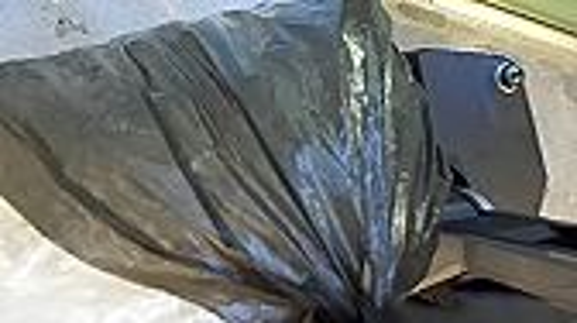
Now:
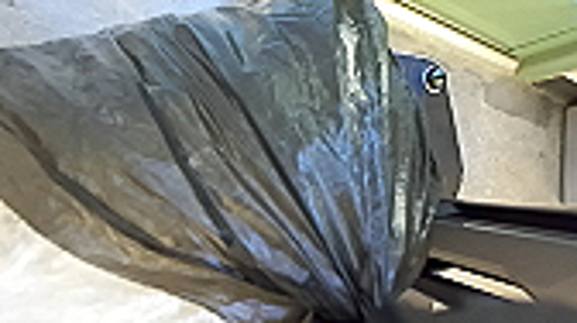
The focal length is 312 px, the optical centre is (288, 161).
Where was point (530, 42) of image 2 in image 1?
out of view
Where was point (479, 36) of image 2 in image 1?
[553, 22]
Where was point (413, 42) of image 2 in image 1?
[477, 36]
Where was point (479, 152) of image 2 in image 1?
[559, 155]
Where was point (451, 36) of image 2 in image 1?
[524, 26]
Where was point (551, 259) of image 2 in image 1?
out of view
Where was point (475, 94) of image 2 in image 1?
[554, 89]
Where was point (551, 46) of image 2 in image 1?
out of view
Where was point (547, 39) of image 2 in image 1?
out of view
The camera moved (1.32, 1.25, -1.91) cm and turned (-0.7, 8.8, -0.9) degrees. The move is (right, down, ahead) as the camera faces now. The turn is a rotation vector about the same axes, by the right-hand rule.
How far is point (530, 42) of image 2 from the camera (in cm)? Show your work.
Same point in image 1: out of view, so can't triangulate
Depth by eye ≈ 114.3 cm
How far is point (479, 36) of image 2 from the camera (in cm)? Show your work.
Same point in image 1: (553, 22)
Lens distortion: small
With the camera's turn undone = (553, 22) rotated by (0.7, -8.8, 0.9) degrees = (482, 36)
Parallax in x = 482 - 479 = 3 px, too small to triangulate
Depth by eye ≈ 115.4 cm
